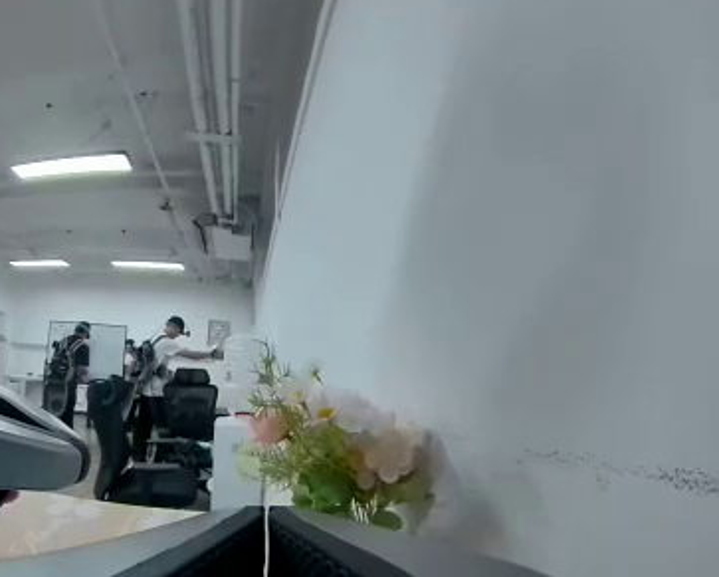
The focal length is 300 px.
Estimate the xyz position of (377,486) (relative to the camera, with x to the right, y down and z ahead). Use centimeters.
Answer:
(2.1, 15.0, 20.3)

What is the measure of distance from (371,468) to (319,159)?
2.755 ft

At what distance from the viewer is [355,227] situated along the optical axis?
506 millimetres

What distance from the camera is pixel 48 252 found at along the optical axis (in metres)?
3.127

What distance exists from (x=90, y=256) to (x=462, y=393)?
5.241 metres

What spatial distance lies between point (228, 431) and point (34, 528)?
48.41 inches

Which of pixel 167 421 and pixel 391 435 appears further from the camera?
pixel 167 421

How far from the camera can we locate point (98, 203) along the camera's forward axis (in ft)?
9.665

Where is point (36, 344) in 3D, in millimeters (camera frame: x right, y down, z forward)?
(-4744, 578, 2770)

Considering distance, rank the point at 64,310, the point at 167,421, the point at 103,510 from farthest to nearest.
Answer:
the point at 64,310 > the point at 167,421 > the point at 103,510

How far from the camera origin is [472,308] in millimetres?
229

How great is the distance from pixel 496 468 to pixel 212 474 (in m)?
1.678

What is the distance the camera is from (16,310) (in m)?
2.746

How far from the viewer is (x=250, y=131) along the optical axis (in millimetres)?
2728

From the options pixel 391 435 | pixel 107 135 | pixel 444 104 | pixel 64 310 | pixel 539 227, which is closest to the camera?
pixel 539 227

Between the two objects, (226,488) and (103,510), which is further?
(226,488)

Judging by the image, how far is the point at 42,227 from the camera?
9.420 ft

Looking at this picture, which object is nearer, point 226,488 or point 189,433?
point 226,488

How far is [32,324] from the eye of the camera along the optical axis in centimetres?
281.8

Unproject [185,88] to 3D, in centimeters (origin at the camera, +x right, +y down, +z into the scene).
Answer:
(-136.5, -184.2, 218.0)

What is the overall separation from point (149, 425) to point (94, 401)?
110.9 centimetres

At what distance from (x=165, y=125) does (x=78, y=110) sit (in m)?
0.866

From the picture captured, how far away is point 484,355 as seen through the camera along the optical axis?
0.208m
